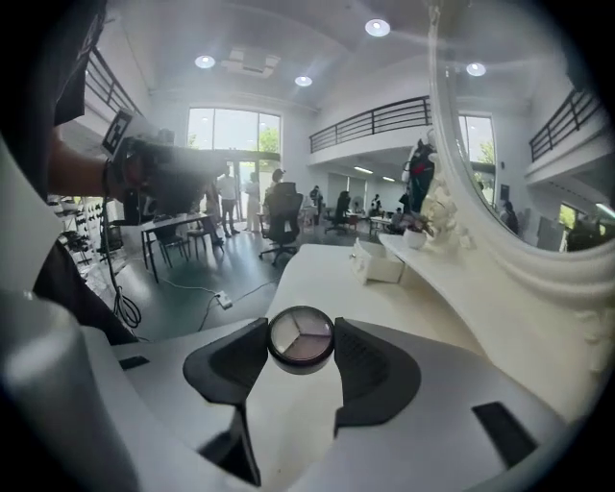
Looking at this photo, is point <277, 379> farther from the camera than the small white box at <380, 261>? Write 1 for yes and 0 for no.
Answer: 0
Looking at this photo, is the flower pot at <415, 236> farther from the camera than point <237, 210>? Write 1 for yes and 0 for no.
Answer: 0
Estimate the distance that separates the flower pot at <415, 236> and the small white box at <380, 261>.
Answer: 12.1 centimetres.
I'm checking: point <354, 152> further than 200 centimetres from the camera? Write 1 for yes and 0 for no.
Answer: 1
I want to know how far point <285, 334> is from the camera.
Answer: 9.8 centimetres.
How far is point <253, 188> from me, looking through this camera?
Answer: 358.9 centimetres.
